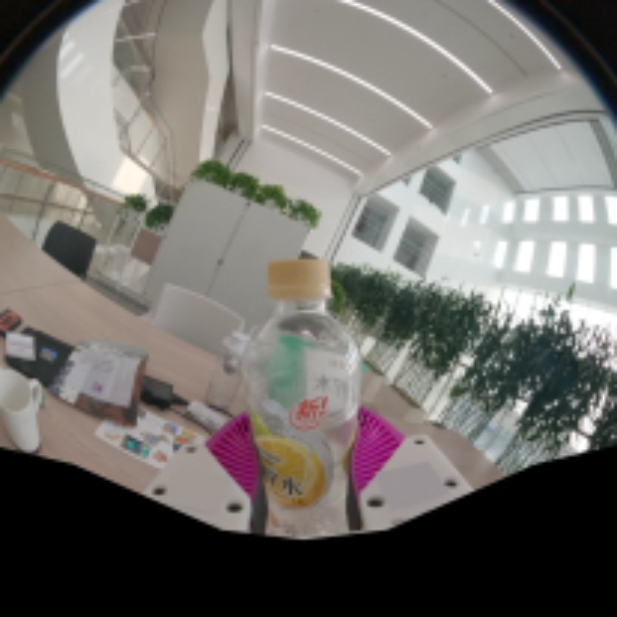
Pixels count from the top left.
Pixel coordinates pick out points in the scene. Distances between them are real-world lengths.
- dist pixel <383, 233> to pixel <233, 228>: 5.74 m
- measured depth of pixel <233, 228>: 2.77 m
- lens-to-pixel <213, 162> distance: 2.64 m
